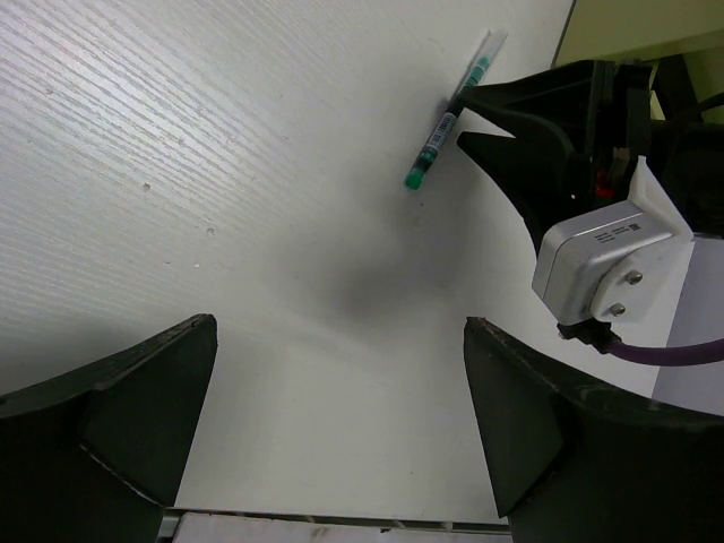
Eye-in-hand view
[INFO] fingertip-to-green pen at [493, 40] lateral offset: Right 10.7 cm.
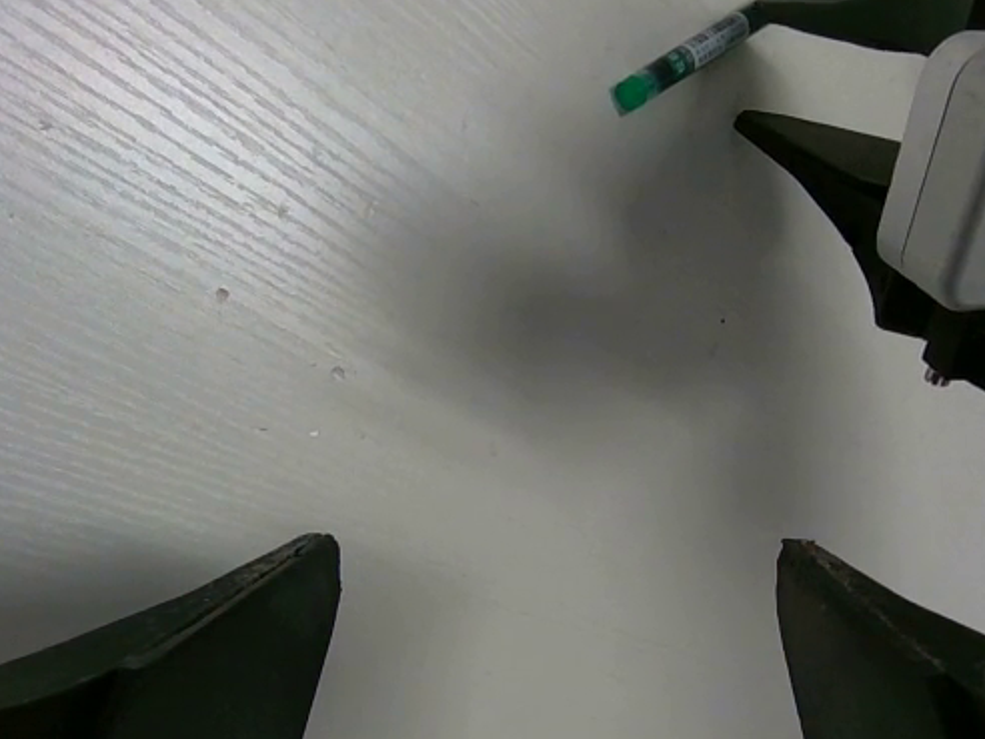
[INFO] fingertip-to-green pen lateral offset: Right 5.1 cm.
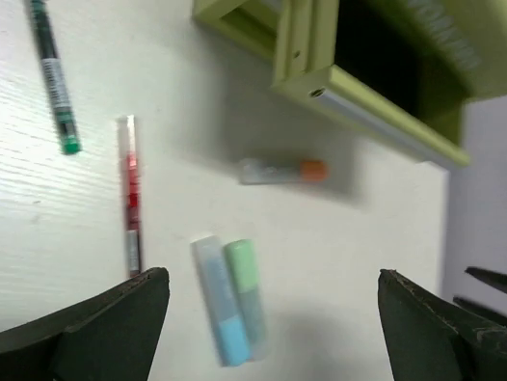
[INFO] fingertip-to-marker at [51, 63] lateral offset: Left 14.4 cm.
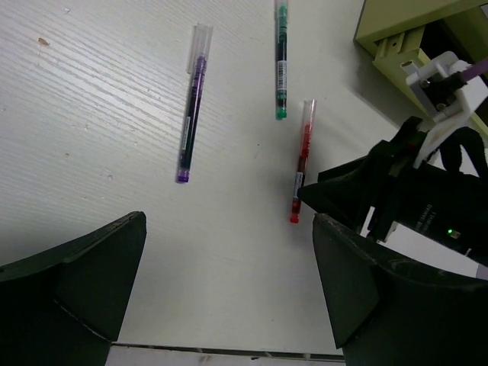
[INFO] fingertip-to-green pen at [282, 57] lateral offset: Right 5.0 cm.
